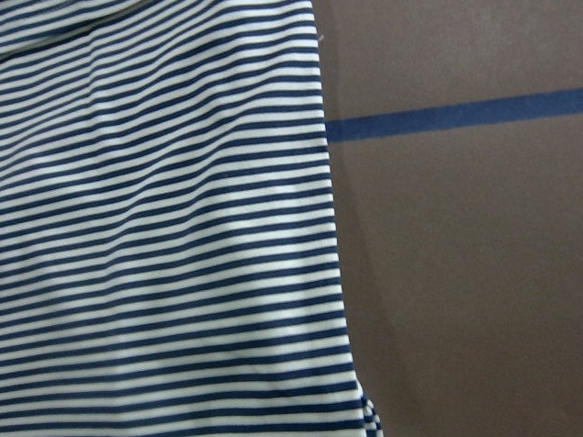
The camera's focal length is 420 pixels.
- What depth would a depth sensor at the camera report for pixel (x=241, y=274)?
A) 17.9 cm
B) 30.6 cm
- A
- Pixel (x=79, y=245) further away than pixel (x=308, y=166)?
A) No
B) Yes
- B
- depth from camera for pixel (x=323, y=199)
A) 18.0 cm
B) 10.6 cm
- A
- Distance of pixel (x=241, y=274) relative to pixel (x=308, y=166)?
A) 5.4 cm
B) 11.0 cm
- A
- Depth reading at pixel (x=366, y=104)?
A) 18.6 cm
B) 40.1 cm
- A
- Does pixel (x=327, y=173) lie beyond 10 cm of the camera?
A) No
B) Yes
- B
